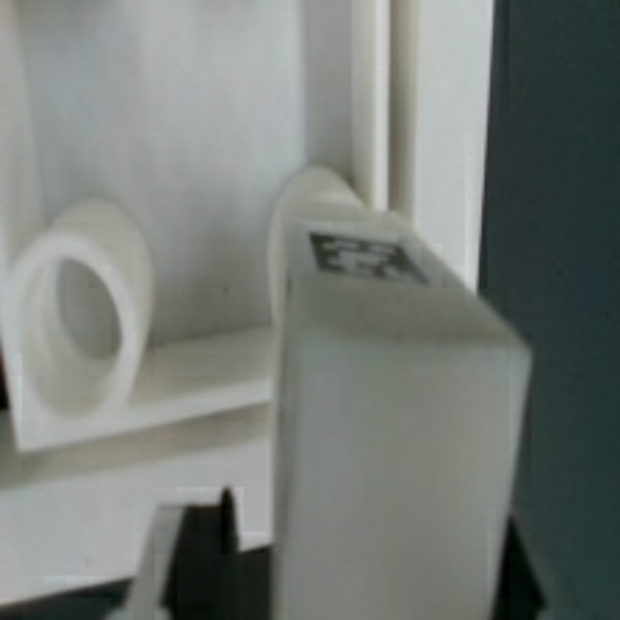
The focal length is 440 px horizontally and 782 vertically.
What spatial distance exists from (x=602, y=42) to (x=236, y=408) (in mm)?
143

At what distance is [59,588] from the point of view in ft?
0.402

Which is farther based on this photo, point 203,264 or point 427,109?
point 203,264

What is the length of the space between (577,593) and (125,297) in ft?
0.659

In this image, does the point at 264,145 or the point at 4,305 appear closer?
the point at 4,305

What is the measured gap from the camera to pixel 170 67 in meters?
0.130

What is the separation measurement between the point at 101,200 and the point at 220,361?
0.147 ft

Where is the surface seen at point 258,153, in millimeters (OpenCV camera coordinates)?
(-18, -27, 139)

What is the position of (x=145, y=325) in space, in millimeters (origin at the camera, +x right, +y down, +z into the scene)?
(-46, 3, 120)

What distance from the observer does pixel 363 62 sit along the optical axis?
0.128 metres

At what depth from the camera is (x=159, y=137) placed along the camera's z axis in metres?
0.133

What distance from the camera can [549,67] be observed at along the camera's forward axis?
15.1 centimetres

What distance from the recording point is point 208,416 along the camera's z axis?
0.407 ft

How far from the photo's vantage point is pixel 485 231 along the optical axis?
6.25 inches

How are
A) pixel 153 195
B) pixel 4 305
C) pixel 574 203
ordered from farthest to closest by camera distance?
pixel 574 203, pixel 153 195, pixel 4 305

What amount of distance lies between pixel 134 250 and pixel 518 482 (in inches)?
6.10

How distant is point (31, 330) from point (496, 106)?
14.7cm

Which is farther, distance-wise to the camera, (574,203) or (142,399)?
(574,203)

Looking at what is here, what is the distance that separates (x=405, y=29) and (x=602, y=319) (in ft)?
0.382

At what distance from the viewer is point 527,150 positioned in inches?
6.12

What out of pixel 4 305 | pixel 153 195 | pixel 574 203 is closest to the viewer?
pixel 4 305

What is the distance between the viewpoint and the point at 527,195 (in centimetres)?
15.8

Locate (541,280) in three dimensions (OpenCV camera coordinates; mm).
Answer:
(85, -5, 166)
